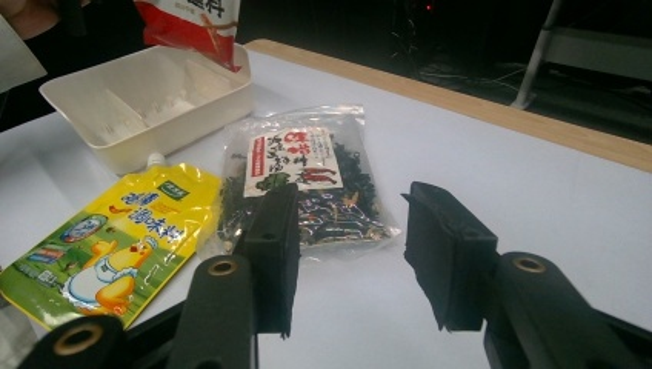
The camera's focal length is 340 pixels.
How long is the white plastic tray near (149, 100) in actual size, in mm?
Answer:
247 mm
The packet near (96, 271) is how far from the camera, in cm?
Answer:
29.1 cm
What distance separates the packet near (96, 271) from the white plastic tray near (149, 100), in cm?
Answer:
30.9 cm
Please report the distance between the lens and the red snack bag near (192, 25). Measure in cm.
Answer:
42.0 cm
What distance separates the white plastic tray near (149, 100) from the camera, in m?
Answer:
0.512 m
